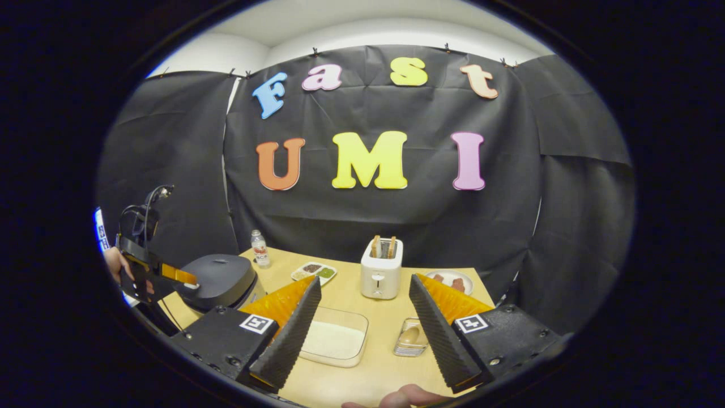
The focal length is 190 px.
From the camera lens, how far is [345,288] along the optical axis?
1.938 ft

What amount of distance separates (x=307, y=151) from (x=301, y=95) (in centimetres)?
39.1

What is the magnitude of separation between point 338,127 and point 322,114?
0.13 m

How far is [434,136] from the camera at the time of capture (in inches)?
28.89

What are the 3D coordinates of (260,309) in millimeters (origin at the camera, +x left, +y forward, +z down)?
(62, 80, 69)

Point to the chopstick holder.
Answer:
[410, 339]

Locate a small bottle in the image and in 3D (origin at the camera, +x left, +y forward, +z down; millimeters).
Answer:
[260, 247], at (415, 634, 184)

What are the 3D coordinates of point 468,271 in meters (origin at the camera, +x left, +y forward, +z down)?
(-0.434, 0.626, 0.303)

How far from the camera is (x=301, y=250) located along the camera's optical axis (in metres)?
0.94

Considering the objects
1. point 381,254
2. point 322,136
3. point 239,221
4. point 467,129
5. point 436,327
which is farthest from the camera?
point 239,221

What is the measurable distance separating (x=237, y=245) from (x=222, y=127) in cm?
83.1

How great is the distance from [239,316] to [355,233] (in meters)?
0.81

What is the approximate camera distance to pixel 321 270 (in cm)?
68.9

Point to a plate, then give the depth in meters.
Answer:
(453, 280), 0.569 meters

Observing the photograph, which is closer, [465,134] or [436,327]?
[436,327]

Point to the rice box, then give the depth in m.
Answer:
[334, 343], 0.322 m

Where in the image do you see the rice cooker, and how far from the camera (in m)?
(221, 280), 0.289 m

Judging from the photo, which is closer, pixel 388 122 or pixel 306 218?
pixel 388 122

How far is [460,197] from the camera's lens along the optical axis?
2.454 ft

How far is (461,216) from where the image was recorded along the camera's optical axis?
764 millimetres

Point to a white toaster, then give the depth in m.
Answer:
(382, 272), 0.495 m

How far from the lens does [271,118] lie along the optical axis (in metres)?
0.81

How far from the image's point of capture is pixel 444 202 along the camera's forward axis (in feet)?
2.52
